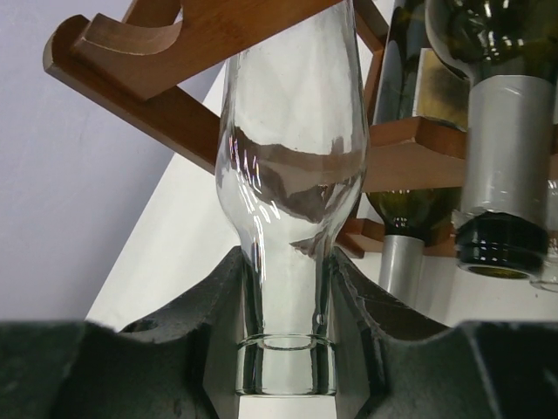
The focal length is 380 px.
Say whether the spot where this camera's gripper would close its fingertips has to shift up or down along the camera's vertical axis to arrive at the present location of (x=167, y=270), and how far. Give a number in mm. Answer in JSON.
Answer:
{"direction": "down", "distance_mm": 72}

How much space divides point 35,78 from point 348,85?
2.153 feet

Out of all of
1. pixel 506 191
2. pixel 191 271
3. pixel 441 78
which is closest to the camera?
pixel 506 191

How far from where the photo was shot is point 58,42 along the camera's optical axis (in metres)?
0.171

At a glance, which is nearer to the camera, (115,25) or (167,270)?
(115,25)

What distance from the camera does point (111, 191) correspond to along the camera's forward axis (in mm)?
720

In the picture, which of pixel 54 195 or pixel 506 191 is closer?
pixel 506 191

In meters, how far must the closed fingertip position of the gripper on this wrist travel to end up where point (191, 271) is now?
0.390

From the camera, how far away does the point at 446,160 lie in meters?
0.160

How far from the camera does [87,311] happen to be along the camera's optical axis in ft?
2.405

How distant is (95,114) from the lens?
67.7cm

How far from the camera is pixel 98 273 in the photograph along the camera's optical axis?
28.85 inches

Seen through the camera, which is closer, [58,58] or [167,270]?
[58,58]

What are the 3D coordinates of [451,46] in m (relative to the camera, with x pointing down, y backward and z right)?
(-0.069, -0.156, 0.073)

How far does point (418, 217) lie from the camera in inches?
10.30

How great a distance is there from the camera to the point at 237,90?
130mm

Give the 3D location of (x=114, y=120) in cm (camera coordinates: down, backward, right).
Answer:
(-16.2, -70.0, -30.0)

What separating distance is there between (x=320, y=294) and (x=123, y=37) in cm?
13.3

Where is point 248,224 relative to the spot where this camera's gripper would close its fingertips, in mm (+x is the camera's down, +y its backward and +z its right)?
(-12, 27, -13)

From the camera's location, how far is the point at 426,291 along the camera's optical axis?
28.1 cm

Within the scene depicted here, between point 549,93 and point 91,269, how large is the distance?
0.761 m

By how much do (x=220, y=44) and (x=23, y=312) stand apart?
720 mm

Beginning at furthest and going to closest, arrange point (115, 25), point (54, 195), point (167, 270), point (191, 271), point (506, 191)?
point (54, 195) → point (167, 270) → point (191, 271) → point (115, 25) → point (506, 191)

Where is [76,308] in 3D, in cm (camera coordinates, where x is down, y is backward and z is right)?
(18.7, -72.0, -38.2)

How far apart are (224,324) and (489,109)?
0.119m

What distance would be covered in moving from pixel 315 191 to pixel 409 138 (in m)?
0.065

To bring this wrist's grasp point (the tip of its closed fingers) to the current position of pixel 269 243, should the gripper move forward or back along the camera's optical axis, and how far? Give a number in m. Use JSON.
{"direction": "back", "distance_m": 0.030}
